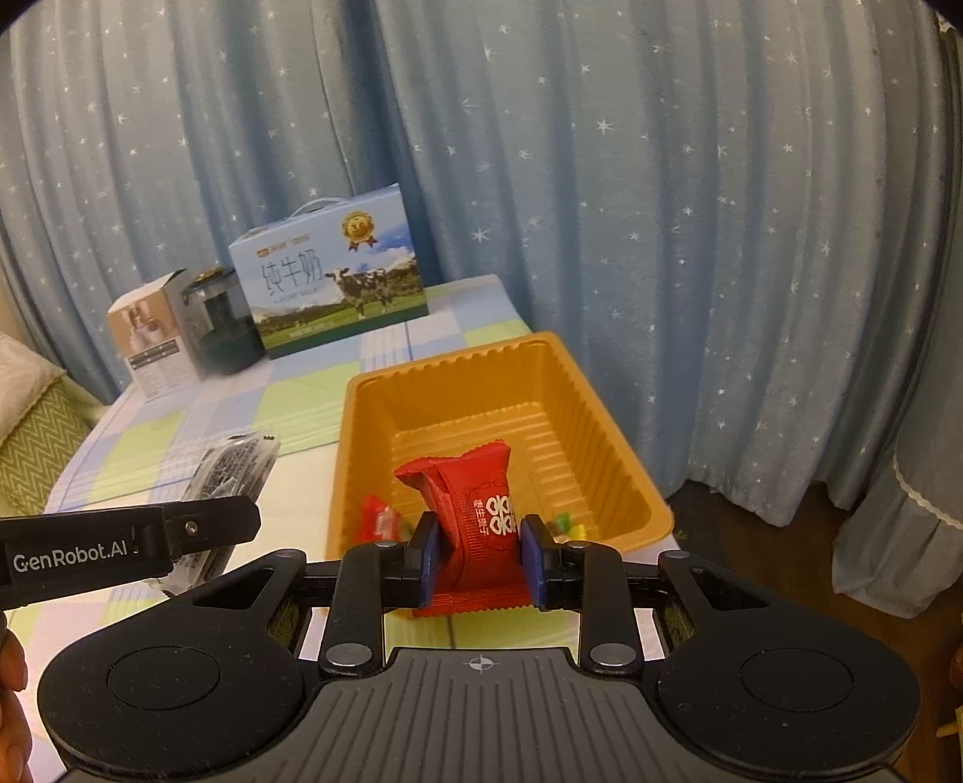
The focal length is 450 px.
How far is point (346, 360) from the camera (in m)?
0.618
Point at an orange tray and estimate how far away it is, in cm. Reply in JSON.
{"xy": [523, 393], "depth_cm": 46.2}
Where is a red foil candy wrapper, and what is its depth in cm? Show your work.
Position in the image: (466, 490)
Edges: (451, 457), (472, 610)
Size in the image = √((472 − 451)² + (610 − 457)²) = 154 px
Actual size ≈ 4.9 cm
Depth = focal length × actual size / size in the image = 450 × 4.9 / 154 = 14.3 cm
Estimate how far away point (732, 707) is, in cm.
4.2
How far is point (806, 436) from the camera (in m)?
0.883
